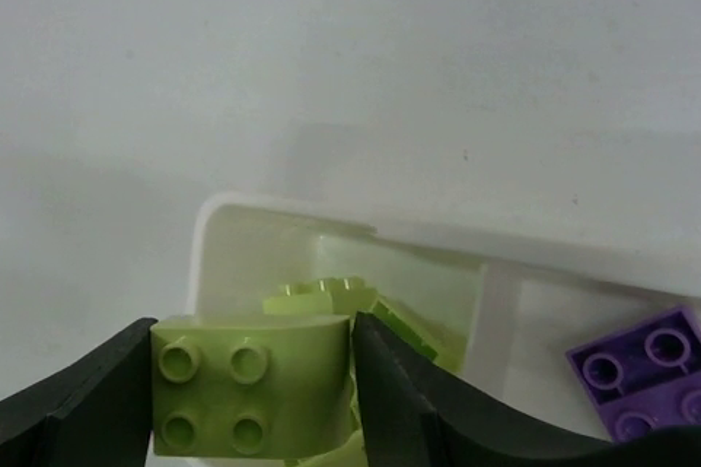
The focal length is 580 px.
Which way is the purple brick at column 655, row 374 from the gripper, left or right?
right
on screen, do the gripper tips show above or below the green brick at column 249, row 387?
above
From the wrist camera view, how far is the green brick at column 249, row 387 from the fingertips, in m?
0.023 m
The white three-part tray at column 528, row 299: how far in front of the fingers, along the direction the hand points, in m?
0.025 m
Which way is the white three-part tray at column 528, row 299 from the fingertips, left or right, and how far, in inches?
right by 3.4 in
